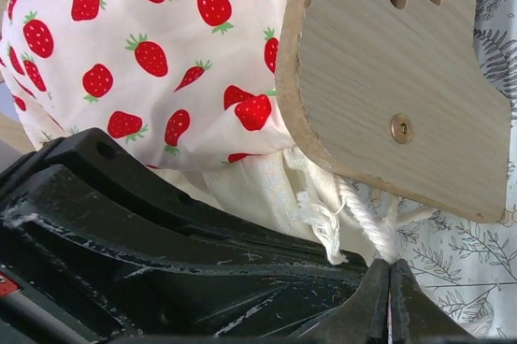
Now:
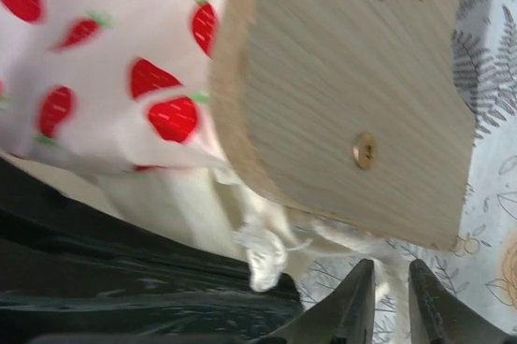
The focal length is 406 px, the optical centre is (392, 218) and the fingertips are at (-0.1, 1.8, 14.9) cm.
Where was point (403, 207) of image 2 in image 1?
[443, 178]
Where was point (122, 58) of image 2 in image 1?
[219, 86]
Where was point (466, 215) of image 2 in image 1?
[511, 189]
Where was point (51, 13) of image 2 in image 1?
[173, 68]
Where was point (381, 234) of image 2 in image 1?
[426, 203]
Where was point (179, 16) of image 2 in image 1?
[257, 55]
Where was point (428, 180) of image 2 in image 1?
[466, 156]
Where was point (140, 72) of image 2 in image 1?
[232, 95]
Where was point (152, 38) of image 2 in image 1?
[240, 72]
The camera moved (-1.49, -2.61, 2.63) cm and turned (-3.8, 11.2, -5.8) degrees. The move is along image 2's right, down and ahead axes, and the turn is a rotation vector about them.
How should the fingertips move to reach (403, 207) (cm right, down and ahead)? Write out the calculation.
In image 1: (443, 178)
Lens distortion: small
Corrected for the turn = (443, 178) rotated by (3.8, -11.2, 5.8) degrees = (369, 152)
Parallax in y = 152 − 207 = -55 px
Pixels from centre = 152 − 218 = -66 px
Depth = (focal length × move down − pixels from centre × move ahead) ÷ parallax = (406 × (-2.61) − (-66) × 2.63) ÷ (-55) = (-1059.66 − (-173.58)) ÷ (-55) = -886.08 ÷ (-55) = 16.1 cm
Right of the camera = (x − centre x) × depth ÷ focal length = (403 − 392) × 16.1 ÷ 406 = 0.4 cm
Down from the camera = (y − centre y) × depth ÷ focal length = (207 − 218) × 16.1 ÷ 406 = -0.4 cm
From the fingertips = (right, down, depth) − fingertips = (0.4, -0.4, 16.1) − (-0.1, 1.8, 14.9) = (0.5, -2.2, 1.2) cm
If I closed now, would that point be between the fingertips? no
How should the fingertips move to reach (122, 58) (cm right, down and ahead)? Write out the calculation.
In image 1: (219, 86)
Lens distortion: small
Corrected for the turn = (219, 86) rotated by (3.8, -11.2, 5.8) degrees = (127, 15)
Parallax in y = 15 − 58 = -43 px
Pixels from centre = 15 − 218 = -203 px
Depth = (focal length × move down − pixels from centre × move ahead) ÷ parallax = (406 × (-2.61) − (-203) × 2.63) ÷ (-43) = (-1059.66 − (-533.89)) ÷ (-43) = -525.77 ÷ (-43) = 12.2 cm
Right of the camera = (x − centre x) × depth ÷ focal length = (122 − 392) × 12.2 ÷ 406 = -8.1 cm
Down from the camera = (y − centre y) × depth ÷ focal length = (58 − 218) × 12.2 ÷ 406 = -4.8 cm
From the fingertips = (right, down, depth) − fingertips = (-8.1, -4.8, 12.2) − (-0.1, 1.8, 14.9) = (-8.0, -6.6, -2.7) cm
If I closed now, would that point be between the fingertips? no
